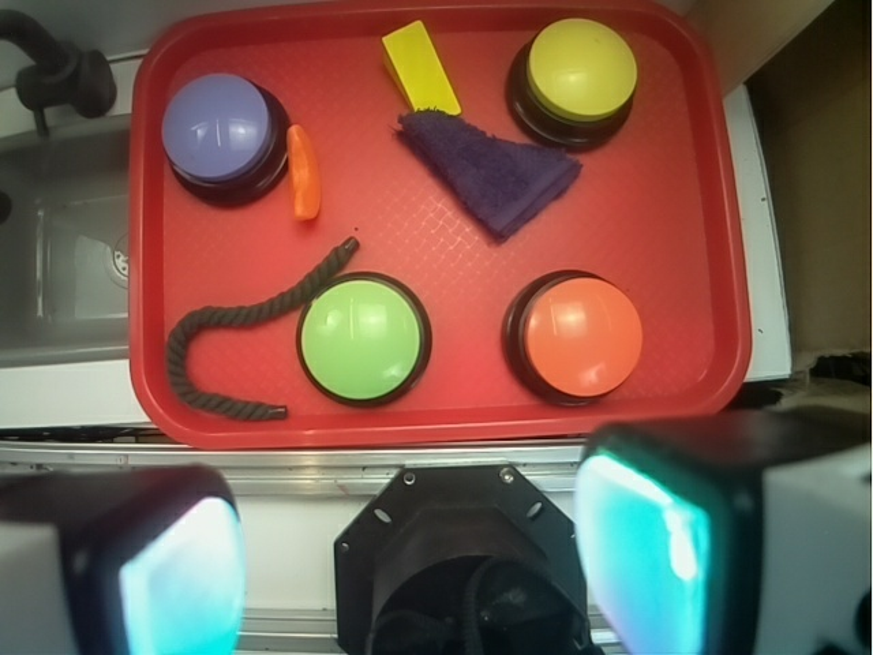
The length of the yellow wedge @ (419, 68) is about 60mm.
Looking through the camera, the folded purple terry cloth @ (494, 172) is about 286mm away.
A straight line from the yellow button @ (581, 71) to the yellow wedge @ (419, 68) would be 105mm long.
